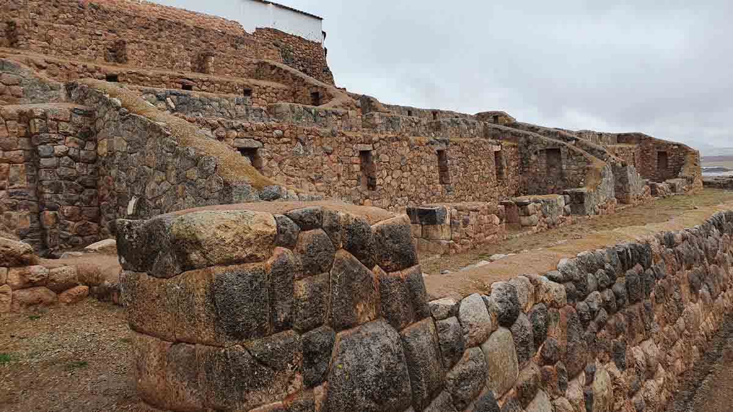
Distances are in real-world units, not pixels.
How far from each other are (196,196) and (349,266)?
12.1 feet

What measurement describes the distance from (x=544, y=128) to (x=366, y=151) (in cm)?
1227

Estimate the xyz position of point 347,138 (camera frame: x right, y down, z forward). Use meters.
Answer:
(-0.39, -1.41, 10.36)

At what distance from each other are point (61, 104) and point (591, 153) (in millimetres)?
16852

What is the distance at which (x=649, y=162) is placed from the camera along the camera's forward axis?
2694 centimetres

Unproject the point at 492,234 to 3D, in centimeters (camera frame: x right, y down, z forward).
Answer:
(237, 53, 941)

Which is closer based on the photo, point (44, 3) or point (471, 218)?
point (471, 218)

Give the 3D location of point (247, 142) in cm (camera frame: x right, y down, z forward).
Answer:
(-205, -109, 856)

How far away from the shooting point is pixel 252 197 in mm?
5395

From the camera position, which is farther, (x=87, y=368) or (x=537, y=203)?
(x=537, y=203)

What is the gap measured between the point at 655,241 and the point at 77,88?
8.51 metres

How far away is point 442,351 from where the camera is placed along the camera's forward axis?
3127mm

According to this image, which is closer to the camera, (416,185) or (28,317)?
(28,317)

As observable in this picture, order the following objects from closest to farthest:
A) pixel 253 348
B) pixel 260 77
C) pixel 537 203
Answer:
pixel 253 348, pixel 537 203, pixel 260 77

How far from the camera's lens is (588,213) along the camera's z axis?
43.7 ft

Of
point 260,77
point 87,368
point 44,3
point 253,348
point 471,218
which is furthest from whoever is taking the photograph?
point 260,77

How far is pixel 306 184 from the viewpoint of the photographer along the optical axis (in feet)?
31.3

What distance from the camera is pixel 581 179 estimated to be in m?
17.6

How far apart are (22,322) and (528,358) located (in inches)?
167

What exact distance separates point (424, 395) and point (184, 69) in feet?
47.0

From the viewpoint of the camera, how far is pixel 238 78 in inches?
618

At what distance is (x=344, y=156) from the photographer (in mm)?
10320

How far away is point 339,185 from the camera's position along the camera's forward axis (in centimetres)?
1020
